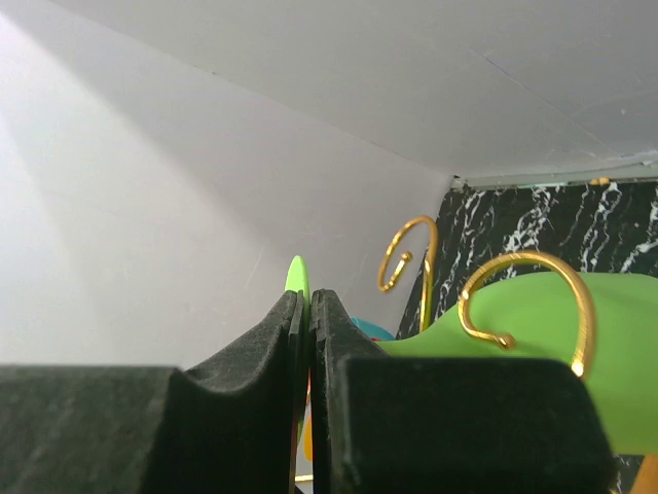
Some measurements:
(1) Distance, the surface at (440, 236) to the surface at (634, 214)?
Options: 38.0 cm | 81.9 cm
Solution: 38.0 cm
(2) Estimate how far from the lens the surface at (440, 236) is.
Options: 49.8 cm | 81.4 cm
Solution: 81.4 cm
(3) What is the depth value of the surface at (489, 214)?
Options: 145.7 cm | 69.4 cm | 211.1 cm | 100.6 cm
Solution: 69.4 cm
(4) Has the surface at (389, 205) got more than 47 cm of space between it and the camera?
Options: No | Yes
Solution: Yes
